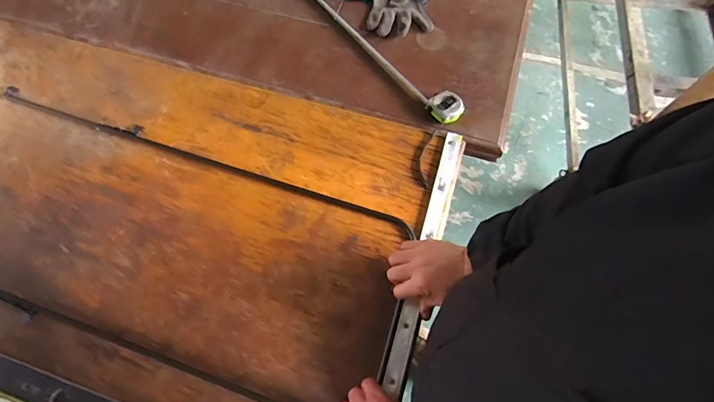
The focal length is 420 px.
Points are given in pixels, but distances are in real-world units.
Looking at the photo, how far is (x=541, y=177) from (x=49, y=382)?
1.539 meters

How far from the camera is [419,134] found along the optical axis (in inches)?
31.12

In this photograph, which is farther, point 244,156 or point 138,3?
point 138,3

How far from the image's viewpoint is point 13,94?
84.6 centimetres

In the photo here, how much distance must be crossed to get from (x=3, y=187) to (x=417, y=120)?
2.591 feet

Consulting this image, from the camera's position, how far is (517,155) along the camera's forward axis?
1.601m

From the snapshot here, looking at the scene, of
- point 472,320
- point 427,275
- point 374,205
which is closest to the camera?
point 472,320

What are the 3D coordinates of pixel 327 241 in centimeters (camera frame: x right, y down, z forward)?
(-5.1, 7.0, 72.9)

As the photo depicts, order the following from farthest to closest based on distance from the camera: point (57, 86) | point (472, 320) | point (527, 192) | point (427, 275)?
point (527, 192), point (57, 86), point (427, 275), point (472, 320)

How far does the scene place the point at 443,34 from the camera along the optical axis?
877 mm

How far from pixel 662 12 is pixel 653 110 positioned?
990mm

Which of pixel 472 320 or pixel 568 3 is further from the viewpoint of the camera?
pixel 568 3

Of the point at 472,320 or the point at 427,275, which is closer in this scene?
the point at 472,320

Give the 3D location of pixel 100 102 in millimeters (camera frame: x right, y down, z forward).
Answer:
(-527, -205, 836)

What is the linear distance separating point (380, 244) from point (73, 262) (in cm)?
53.1

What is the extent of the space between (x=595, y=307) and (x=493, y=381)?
0.101 meters

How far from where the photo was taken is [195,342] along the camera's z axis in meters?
0.672

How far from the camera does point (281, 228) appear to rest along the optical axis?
740mm

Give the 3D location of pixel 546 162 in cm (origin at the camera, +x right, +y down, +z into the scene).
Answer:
(71.9, -14.9, 160.0)

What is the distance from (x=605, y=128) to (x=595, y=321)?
1655 mm

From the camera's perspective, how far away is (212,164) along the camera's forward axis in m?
0.781

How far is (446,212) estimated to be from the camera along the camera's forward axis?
736 mm

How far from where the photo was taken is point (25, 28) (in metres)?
0.914
